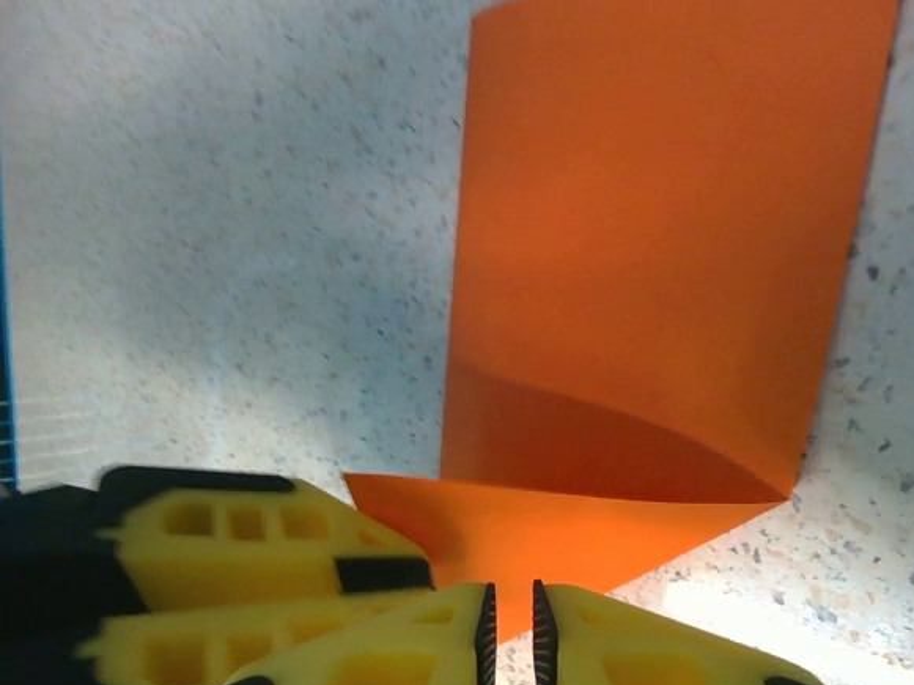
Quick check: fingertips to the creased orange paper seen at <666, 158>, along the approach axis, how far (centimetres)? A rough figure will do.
7 cm
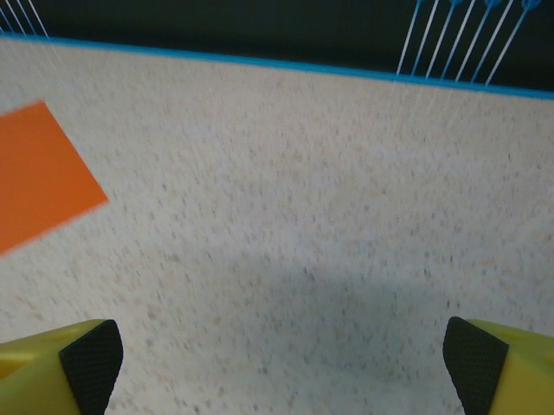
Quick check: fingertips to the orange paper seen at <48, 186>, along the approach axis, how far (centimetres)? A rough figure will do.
20 cm
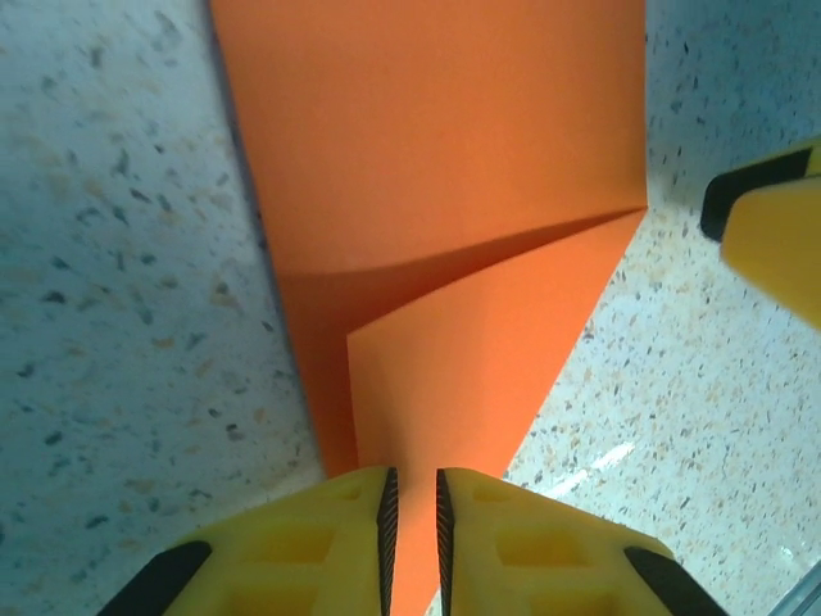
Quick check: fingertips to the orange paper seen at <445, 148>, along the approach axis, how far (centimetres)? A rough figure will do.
4 cm
